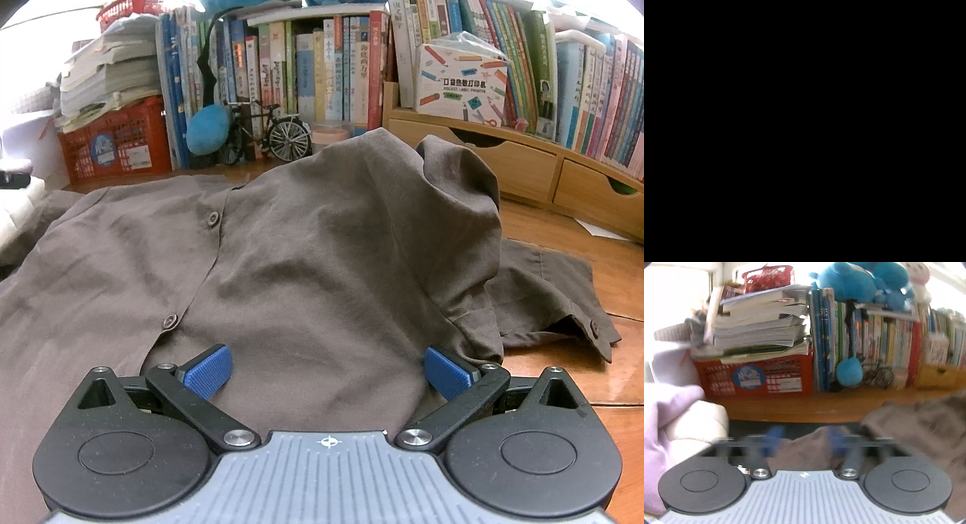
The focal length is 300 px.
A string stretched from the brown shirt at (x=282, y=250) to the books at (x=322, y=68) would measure 33.7 cm.
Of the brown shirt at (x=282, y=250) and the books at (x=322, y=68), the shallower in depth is the brown shirt.
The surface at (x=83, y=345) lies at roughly 14.6 cm from the camera.
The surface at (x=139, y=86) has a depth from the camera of 33.7 cm.
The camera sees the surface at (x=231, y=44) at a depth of 33.4 cm.
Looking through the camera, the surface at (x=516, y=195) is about 33.3 cm away.
